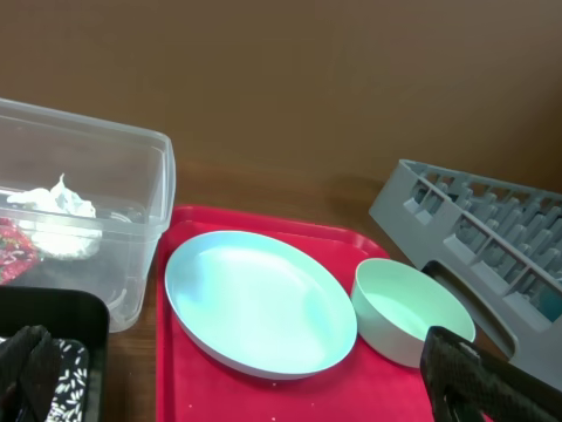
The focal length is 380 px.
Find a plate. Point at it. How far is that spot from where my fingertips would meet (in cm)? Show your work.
Where the fingertips would meet: at (237, 346), depth: about 9.5 cm
Plate: at (261, 305), depth: about 36.8 cm
Forward = object depth - fingertip depth = 36.8 - 9.5 = 27.3 cm
Right of the fingertips: about 2.1 cm
Down from the fingertips: about 5.7 cm
Distance = sqrt(forward^2 + right^2 + down^2) = sqrt(27.3^2 + 2.1^2 + 5.7^2) = 28.0 cm
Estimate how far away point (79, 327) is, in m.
0.273
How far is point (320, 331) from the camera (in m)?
0.355
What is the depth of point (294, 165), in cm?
66.5
